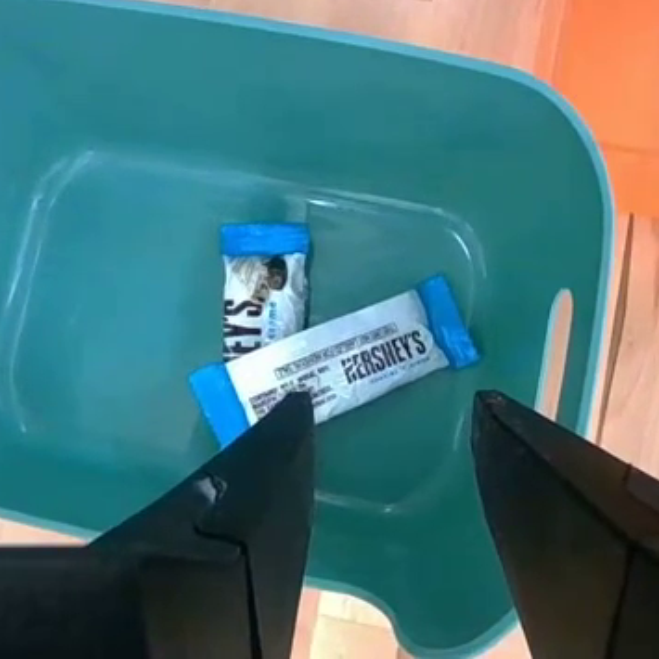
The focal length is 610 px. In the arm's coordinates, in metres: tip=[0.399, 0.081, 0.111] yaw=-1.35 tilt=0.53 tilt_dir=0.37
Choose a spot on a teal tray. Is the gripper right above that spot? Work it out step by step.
Teal tray: at (223, 36)
Going straight down, the gripper lands at: (409, 421)
Gap right in the image: about -0.047 m
Gap up in the image: about 0.100 m
Image right, in the arm's axes = (cos(yaw), sin(yaw)) = (cos(-1.35), sin(-1.35)) = (0.219, -0.976)
Image up, in the arm's axes = (-sin(yaw), cos(yaw)) = (0.976, 0.219)
Move = gap right * image right + gap up * image up = -0.047 * (0.219, -0.976) + 0.100 * (0.976, 0.219) = (0.087, 0.068) m
Target = tip + move = (0.399, 0.081) + (0.087, 0.068) = (0.486, 0.149) m
Length of the move = sqrt(0.087^2 + 0.068^2) = 0.110 m
Lined up (within 0.02 m)? 0.110 >= 0.02, so no
